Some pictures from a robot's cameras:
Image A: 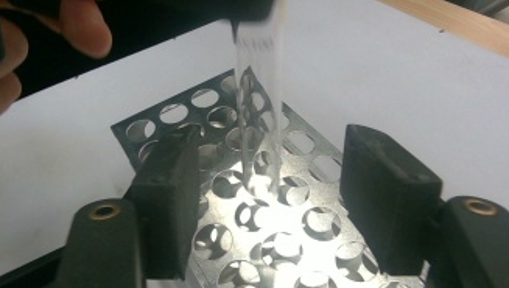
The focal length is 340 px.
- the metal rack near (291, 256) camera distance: 15.0 cm
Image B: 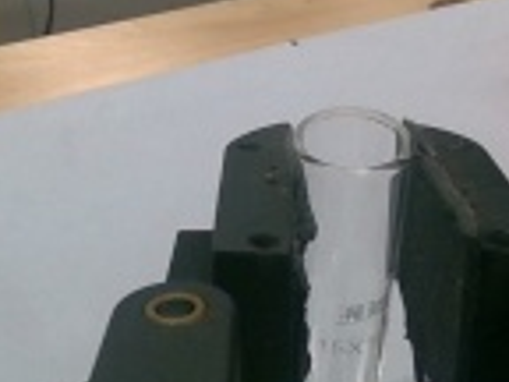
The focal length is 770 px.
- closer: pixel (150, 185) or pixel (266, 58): pixel (150, 185)
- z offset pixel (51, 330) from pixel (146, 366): 22.4 cm
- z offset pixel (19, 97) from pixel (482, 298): 36.0 cm
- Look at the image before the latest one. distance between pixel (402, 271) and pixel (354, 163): 3.0 cm
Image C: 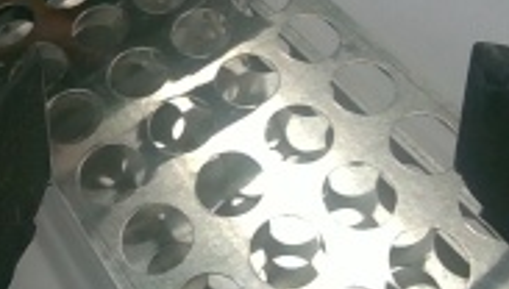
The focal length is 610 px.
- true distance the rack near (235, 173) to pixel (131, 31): 6.0 cm
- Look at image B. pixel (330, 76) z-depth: 43.0 cm
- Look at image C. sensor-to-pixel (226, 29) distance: 18.4 cm
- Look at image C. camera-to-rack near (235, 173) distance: 16.1 cm
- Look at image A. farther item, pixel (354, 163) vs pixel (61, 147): pixel (61, 147)
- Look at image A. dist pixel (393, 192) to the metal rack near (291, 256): 8.5 cm
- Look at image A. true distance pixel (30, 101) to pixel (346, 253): 35.6 cm
